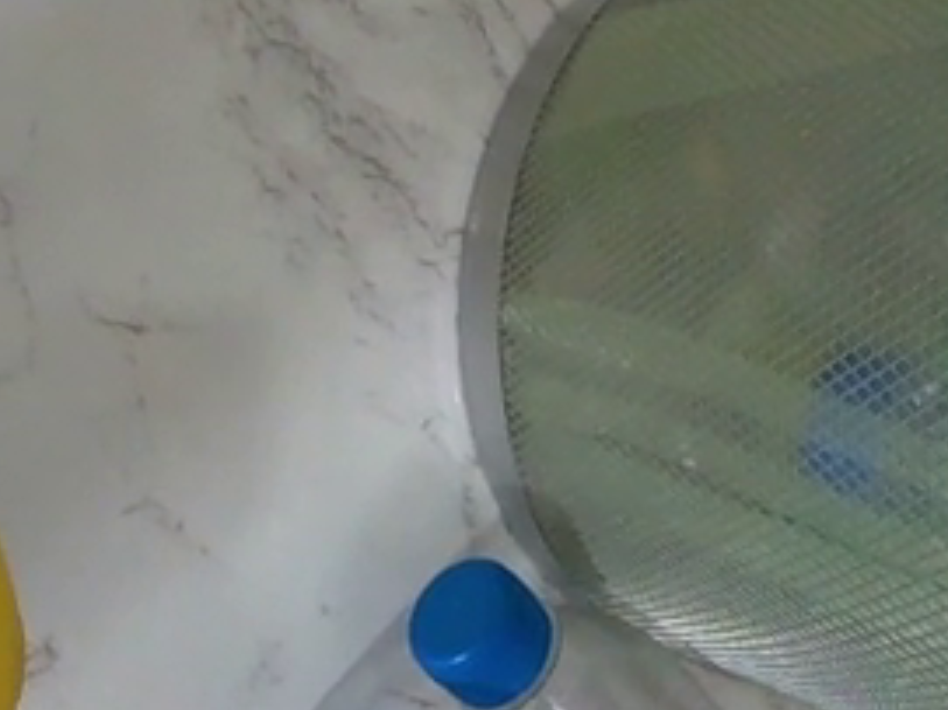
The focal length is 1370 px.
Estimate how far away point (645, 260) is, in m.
0.306
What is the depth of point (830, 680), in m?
0.296
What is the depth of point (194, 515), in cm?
30.4
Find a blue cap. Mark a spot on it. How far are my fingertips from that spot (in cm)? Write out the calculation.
Where the fingertips would meet: pixel (555, 599), depth ~ 9.5 cm
Blue cap: pixel (480, 631), depth ~ 31.3 cm
Ahead = object depth - fingertip depth = 31.3 - 9.5 = 21.8 cm
Right of the fingertips ~ -1.5 cm
Down from the fingertips ~ 7.5 cm
Straight-line distance = sqrt(ahead**2 + right**2 + down**2) = sqrt(21.8**2 + (-1.5)**2 + 7.5**2) = 23.1 cm
